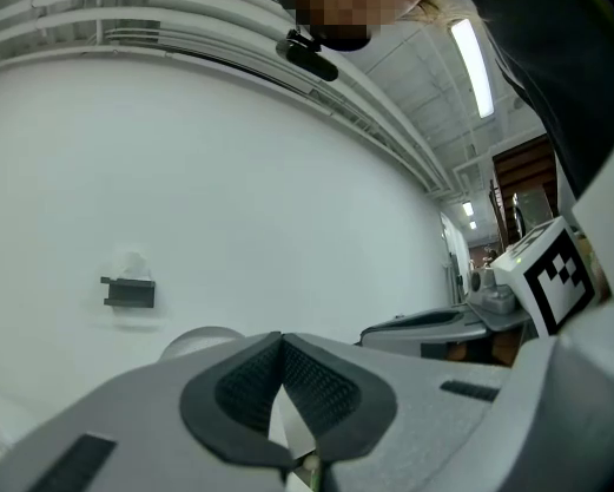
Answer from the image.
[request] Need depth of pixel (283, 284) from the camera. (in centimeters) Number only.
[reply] 81
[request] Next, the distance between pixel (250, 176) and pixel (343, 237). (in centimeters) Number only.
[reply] 68
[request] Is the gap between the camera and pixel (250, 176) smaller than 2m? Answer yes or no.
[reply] Yes.
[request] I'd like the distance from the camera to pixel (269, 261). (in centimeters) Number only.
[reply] 80
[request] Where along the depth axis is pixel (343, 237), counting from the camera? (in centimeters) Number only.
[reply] 117
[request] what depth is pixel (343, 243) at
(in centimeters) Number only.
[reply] 115
